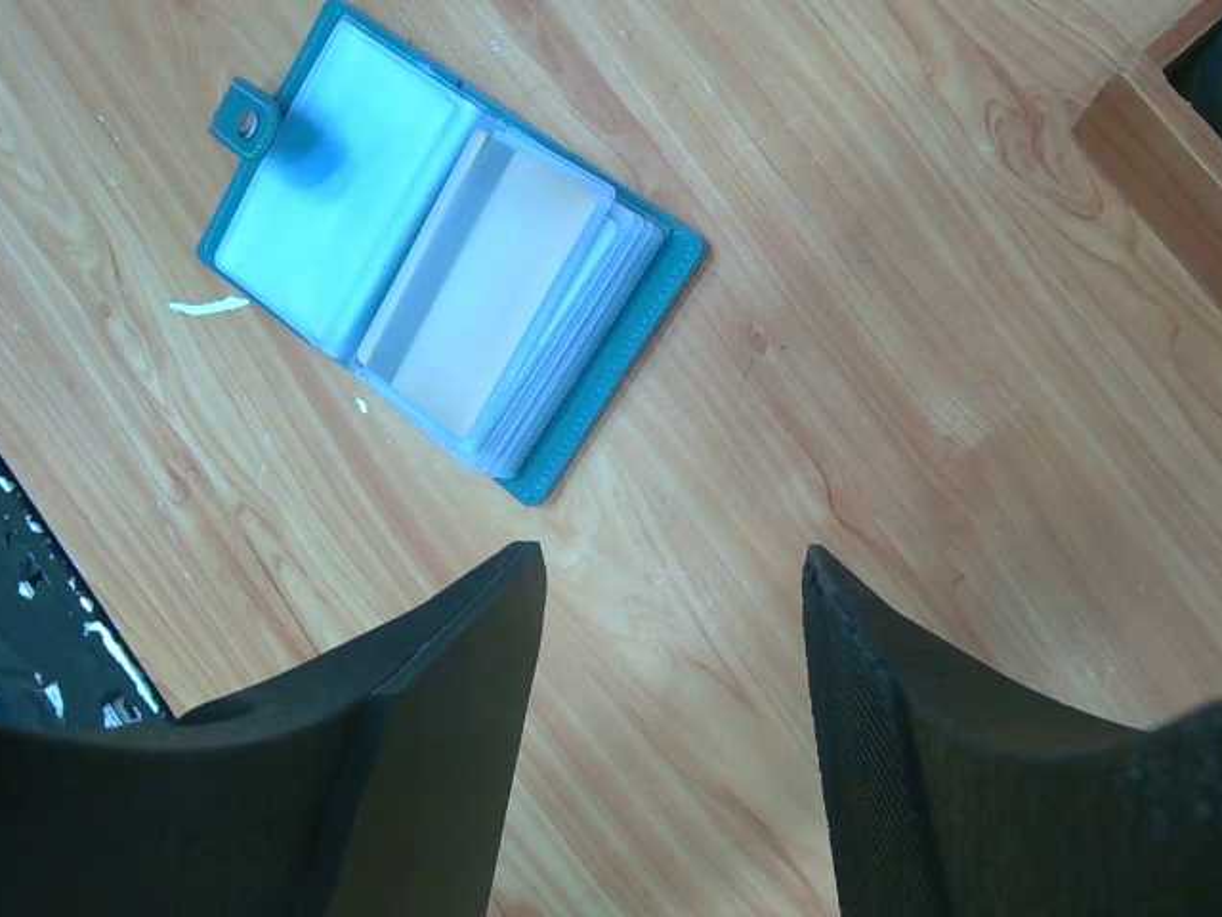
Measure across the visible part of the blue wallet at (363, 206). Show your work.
True size ≈ 15.9 cm
Edges: (218, 111), (622, 376)
Size in the image = √((622 − 218)² + (376 − 111)²) = 483 px
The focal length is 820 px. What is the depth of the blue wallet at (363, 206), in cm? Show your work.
Distance = focal length × true size ÷ size in the image = 820 × 15.9 ÷ 483 = 27.0 cm
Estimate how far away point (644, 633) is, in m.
0.274
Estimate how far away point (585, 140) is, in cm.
26.9
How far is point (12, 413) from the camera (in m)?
0.317
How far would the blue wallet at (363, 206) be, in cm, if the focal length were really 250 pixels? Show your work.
Distance = focal length × true size ÷ size in the image = 250 × 15.9 ÷ 483 = 8.2 cm
